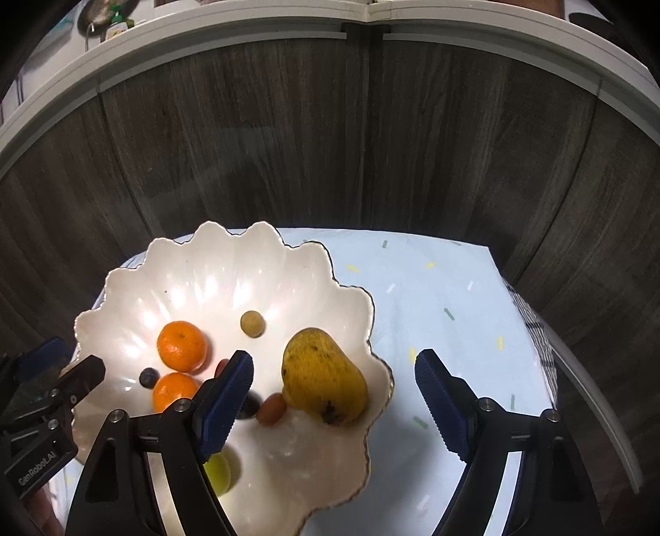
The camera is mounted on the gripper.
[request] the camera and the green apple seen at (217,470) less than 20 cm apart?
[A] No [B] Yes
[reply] B
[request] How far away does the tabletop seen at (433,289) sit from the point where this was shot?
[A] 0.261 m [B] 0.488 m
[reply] A
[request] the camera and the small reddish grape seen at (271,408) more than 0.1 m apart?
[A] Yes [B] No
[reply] A
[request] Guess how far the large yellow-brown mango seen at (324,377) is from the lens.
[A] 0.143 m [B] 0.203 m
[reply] A
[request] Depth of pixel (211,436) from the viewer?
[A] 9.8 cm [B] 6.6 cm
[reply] B
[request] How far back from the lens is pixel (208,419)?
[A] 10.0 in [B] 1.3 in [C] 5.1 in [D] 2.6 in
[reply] D
